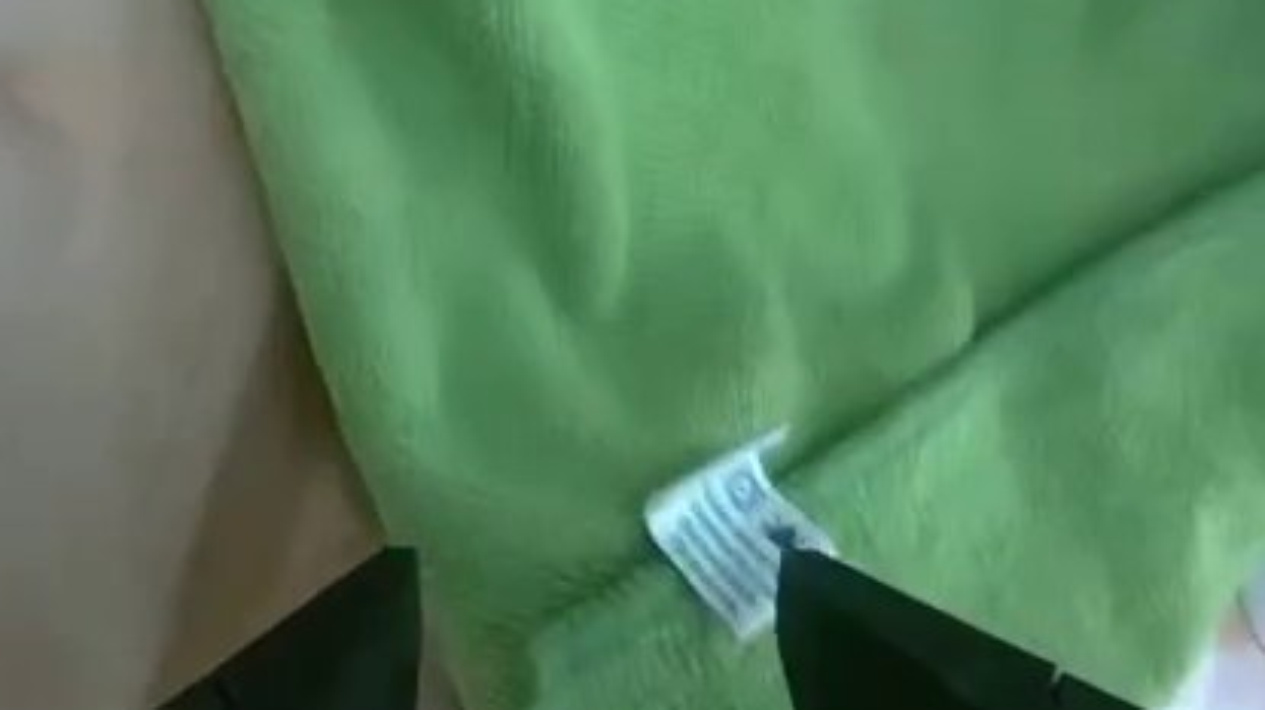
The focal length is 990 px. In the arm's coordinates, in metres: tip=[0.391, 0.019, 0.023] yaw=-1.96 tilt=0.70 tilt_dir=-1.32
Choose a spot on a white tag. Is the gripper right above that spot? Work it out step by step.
White tag: pixel (726, 531)
Where the gripper would land: (577, 584)
Error right in the picture ≈ 0.019 m
Error up in the picture ≈ 0.006 m
Picture right, in the arm's axes = (cos(yaw), sin(yaw)) = (cos(-1.96), sin(-1.96)) = (-0.379, -0.925)
Picture up, in the arm's axes = (-sin(yaw), cos(yaw)) = (0.925, -0.379)
Move = error right × picture right + error up × picture up = 0.019 × (-0.379, -0.925) + 0.006 × (0.925, -0.379) = (-0.002, -0.020) m
Goal = tip + move = (0.391, 0.019) + (-0.002, -0.020) = (0.389, -0.001) m
Length of the move = √((-0.002)² + (-0.020)²) = 0.02010 m
Lined up (within 0.02 m)? 0.02010 ≥ 0.02, so no
